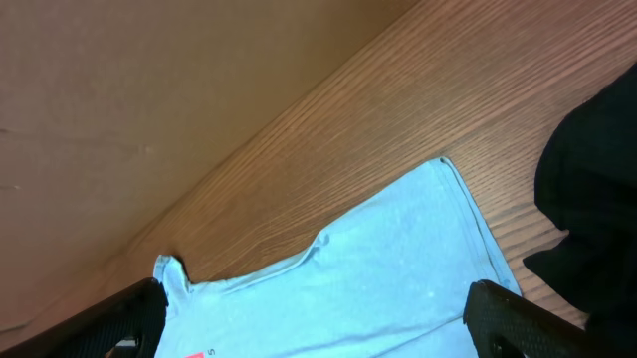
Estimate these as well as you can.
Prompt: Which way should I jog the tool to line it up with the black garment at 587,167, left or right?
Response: right

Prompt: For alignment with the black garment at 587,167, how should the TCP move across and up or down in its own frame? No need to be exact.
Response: right by 0.23 metres, down by 0.03 metres

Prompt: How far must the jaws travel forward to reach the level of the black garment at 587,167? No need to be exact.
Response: 0.18 metres

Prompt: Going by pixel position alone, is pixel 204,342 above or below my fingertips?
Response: below

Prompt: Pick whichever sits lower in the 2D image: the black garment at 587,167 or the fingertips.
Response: the fingertips

